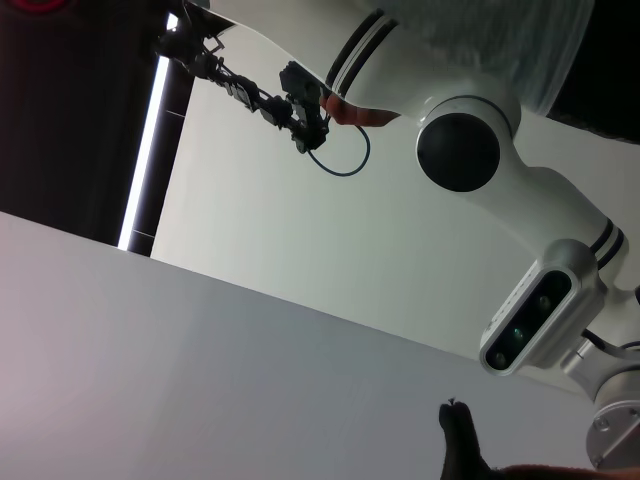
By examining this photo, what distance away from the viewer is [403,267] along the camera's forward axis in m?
1.59

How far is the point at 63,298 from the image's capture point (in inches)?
37.35

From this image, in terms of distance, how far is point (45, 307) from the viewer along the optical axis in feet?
3.13

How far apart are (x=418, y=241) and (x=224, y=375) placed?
33.36 inches

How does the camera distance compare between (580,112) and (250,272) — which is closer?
(580,112)

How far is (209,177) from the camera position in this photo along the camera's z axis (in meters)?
1.81

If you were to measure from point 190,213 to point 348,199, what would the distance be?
0.51m

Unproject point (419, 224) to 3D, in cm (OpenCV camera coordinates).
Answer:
(27.4, -4.7, 157.1)

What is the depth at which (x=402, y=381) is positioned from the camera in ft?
2.61

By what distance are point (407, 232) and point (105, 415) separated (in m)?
0.93

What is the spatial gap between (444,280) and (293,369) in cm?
81.7

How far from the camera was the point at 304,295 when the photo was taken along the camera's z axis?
5.519 ft

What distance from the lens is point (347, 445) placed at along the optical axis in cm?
78.7

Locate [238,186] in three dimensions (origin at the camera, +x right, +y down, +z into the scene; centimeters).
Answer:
(-21.8, -16.5, 177.9)

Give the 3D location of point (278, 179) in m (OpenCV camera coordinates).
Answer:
(-0.099, -0.180, 1.728)

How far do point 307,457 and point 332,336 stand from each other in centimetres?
15.9

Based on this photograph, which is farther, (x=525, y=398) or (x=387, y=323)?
(x=387, y=323)

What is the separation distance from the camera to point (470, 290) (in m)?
1.54

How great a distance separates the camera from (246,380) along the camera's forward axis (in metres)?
0.84

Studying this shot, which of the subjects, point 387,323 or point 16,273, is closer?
point 16,273

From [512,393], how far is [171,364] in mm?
464
